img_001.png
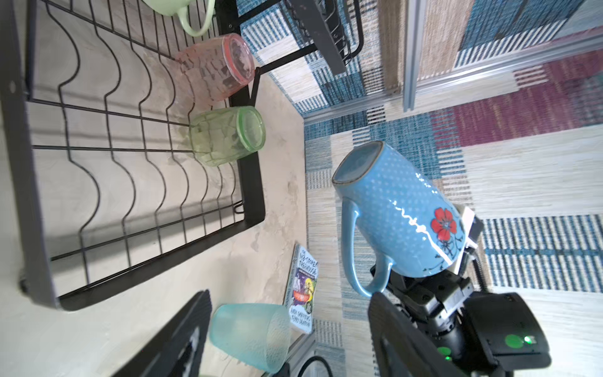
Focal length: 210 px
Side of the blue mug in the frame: right.
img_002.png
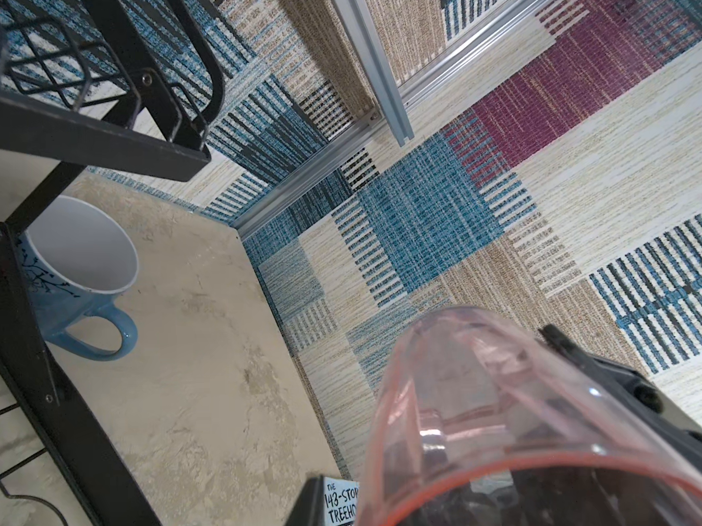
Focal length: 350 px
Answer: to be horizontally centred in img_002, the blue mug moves right.
